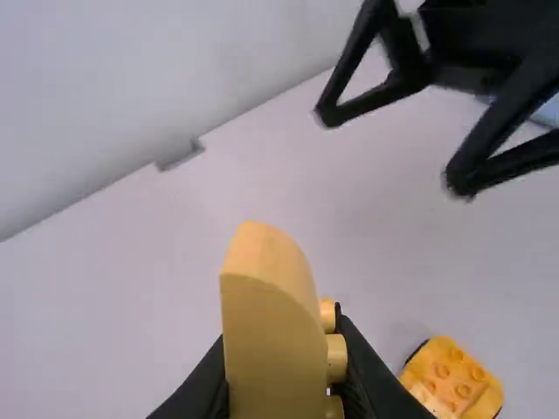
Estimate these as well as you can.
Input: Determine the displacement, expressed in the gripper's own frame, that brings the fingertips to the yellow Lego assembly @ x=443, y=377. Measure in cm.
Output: Right by 10.5 centimetres, down by 12.8 centimetres, forward by 8.6 centimetres
